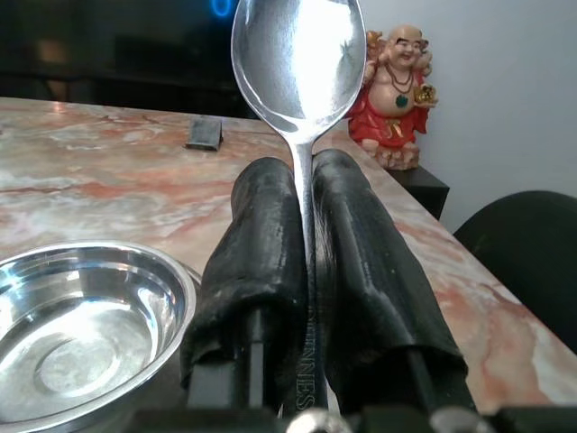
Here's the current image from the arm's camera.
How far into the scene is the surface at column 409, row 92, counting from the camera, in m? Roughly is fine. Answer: Maybe 1.21 m.
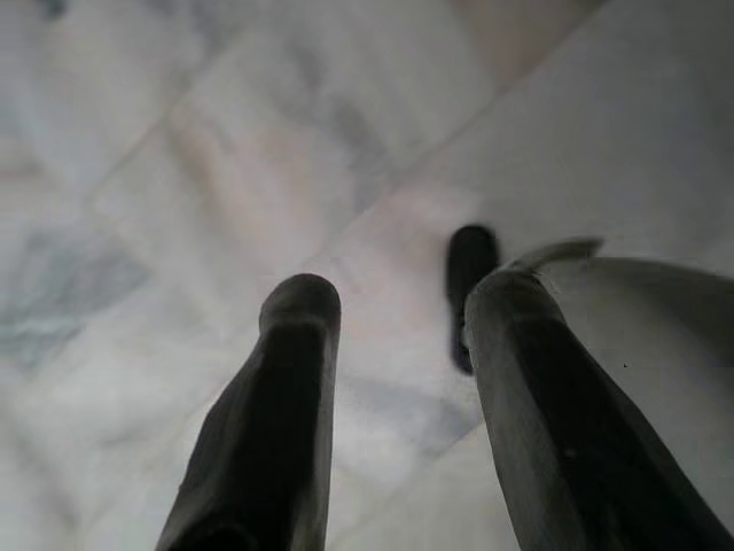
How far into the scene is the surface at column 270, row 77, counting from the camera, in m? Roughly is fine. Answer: Maybe 0.62 m.
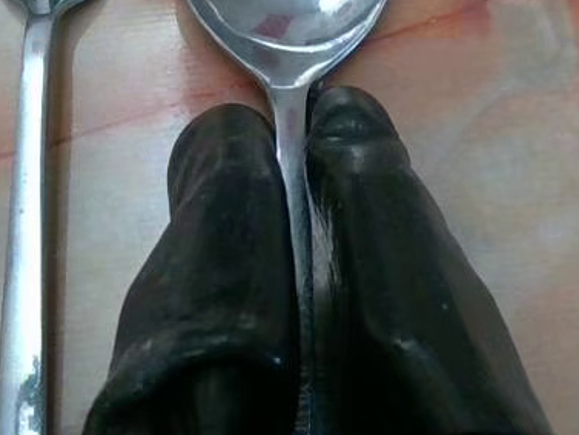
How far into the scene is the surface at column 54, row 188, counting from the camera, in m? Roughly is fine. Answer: Maybe 0.10 m.
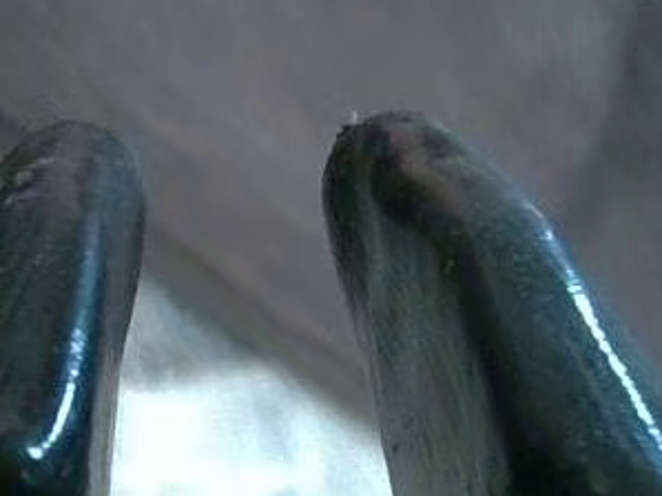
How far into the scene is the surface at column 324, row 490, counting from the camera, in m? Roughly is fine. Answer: Maybe 1.00 m.
